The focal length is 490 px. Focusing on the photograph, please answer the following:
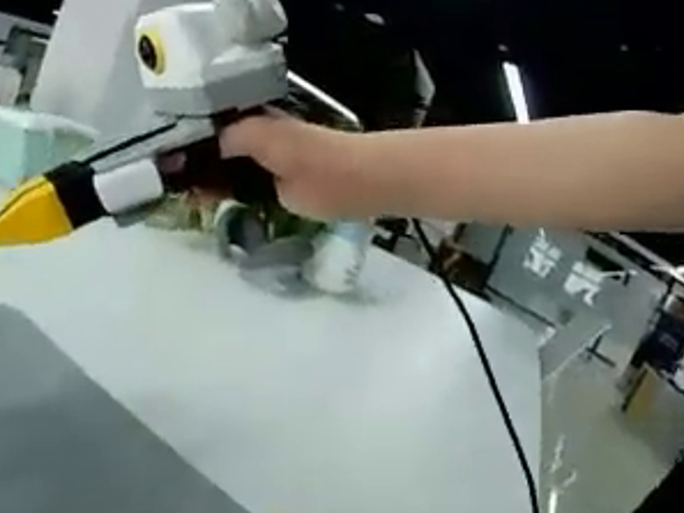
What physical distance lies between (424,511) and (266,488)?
0.127 meters

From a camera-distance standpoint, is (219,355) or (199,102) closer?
(199,102)

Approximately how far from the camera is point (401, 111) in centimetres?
197.6

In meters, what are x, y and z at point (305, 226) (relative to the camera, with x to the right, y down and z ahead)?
(-0.057, -0.047, 0.766)

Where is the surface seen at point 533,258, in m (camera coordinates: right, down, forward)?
(2.788, -0.072, 6.727)

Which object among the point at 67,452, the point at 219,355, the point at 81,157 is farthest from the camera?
the point at 219,355

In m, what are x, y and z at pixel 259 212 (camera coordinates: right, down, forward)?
(-0.132, -0.072, 0.782)

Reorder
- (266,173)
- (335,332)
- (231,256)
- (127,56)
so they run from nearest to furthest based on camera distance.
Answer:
(266,173) < (335,332) < (231,256) < (127,56)

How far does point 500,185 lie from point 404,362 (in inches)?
15.76

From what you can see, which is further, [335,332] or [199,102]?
[335,332]

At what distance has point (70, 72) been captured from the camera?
124.15 inches

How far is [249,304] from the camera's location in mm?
599

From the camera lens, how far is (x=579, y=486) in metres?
3.063

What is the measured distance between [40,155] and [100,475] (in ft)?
2.300

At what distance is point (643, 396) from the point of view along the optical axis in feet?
16.534

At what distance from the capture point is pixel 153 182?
22.6 cm

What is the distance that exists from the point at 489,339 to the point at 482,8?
3335 millimetres

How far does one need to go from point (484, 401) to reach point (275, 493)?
43.5 cm

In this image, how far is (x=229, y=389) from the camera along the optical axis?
36.8cm

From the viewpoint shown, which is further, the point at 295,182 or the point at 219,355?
the point at 219,355

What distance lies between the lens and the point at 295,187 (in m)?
0.277

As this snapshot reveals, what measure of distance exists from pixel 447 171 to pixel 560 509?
320.5 centimetres

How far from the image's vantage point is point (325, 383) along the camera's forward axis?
463 millimetres
